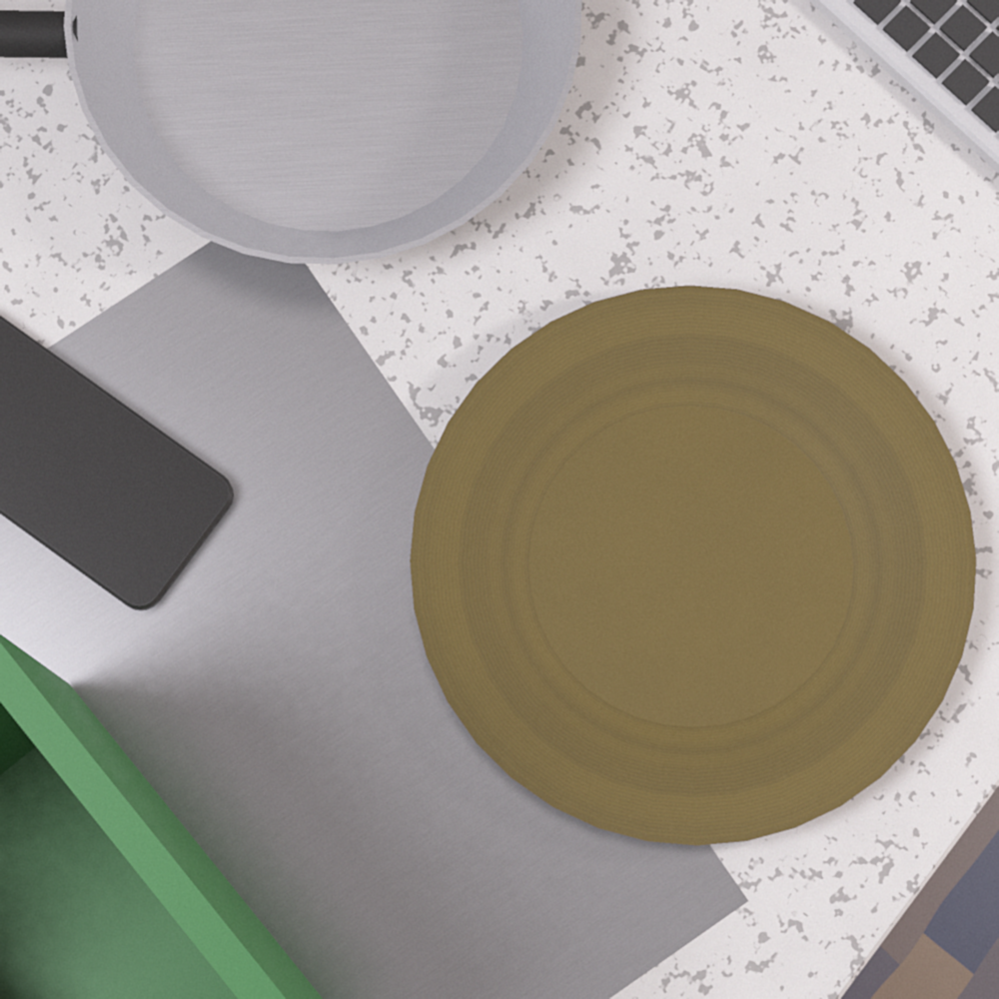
> Calculate the distance from the surface at (705, 622) to the plate at (692, 564). Report lengths in m.
I'd say 0.03 m.
> What's the depth to the plate at (692, 564)? Report lengths in m.
About 1.29 m.
> More than 3 m between the camera and the surface at (705, 622)?
no
> What's the camera's distance to the surface at (977, 827)? Report lengths in m.
2.14 m or so.
> What's the distance to the surface at (682, 77) from the camera position? Report lengths in m.
1.34 m, roughly.
> The surface at (190, 956) closer than 0.8 m to the lens?
no
